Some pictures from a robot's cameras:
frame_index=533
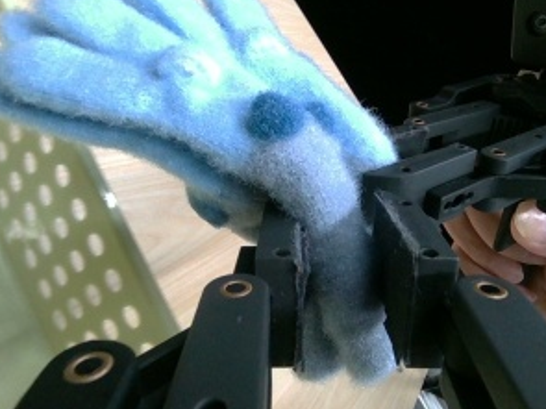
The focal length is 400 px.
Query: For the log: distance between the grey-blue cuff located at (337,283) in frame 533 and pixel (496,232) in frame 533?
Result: Approx. 112 millimeters
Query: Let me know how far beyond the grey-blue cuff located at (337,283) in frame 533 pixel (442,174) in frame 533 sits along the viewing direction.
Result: Approx. 36 millimeters
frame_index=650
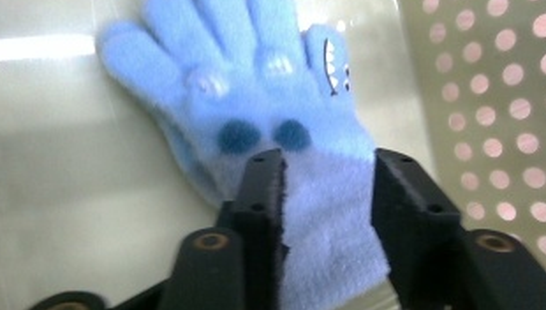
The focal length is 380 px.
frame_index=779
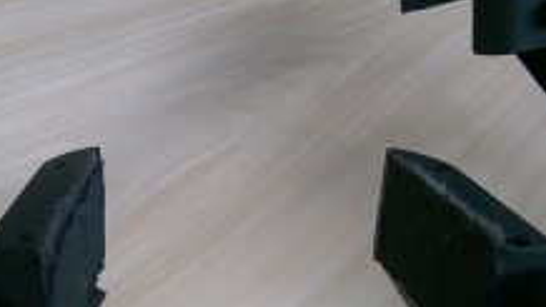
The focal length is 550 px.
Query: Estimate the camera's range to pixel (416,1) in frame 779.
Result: Approx. 239 millimeters
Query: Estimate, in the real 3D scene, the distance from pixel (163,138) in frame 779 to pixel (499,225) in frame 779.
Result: Approx. 212 millimeters
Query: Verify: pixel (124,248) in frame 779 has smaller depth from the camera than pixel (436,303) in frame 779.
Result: Nope
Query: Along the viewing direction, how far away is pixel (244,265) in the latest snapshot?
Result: Approx. 267 millimeters
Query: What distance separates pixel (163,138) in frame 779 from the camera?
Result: Approx. 271 millimeters
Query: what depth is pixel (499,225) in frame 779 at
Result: Approx. 78 millimeters
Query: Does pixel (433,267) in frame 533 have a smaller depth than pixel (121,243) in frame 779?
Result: Yep
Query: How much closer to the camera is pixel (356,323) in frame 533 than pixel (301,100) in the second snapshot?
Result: 60 millimeters
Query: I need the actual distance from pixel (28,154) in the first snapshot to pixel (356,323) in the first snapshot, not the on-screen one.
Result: Approx. 154 millimeters
